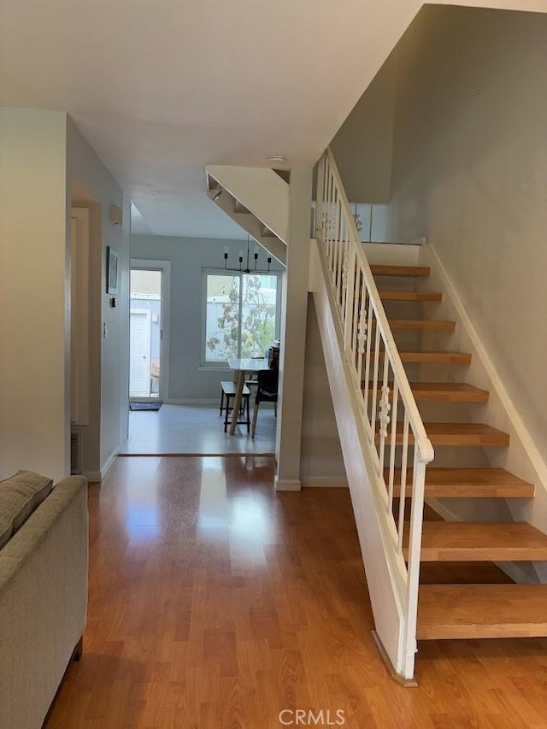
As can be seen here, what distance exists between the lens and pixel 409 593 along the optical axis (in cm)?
187

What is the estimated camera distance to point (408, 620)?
188 cm

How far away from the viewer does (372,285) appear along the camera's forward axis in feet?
8.16

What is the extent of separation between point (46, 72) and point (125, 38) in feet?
1.83

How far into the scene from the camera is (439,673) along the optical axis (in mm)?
1983

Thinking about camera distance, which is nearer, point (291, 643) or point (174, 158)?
point (291, 643)

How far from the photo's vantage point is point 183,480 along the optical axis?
417 cm

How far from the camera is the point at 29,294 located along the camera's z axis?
2945mm

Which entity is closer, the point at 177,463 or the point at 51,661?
the point at 51,661

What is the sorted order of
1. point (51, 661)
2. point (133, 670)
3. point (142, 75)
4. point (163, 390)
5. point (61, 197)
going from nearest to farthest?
1. point (51, 661)
2. point (133, 670)
3. point (142, 75)
4. point (61, 197)
5. point (163, 390)

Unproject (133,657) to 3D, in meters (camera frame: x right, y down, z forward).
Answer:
(-0.53, 1.12, 2.00)

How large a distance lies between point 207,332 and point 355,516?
5.79 meters

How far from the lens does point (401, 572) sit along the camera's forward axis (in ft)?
6.55

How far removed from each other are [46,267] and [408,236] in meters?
2.86

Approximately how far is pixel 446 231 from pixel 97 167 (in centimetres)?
249

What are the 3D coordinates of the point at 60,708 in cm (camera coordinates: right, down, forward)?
(-71, 114, 174)

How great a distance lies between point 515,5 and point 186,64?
132 centimetres

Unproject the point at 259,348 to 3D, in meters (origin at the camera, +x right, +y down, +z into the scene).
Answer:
(-0.22, -0.25, 8.20)

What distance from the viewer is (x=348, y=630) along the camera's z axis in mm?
2240

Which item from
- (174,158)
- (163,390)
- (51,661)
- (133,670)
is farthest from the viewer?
(163,390)

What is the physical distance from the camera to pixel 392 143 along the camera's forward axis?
4.86 metres

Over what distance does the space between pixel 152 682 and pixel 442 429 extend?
1792 mm

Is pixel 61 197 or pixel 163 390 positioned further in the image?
pixel 163 390
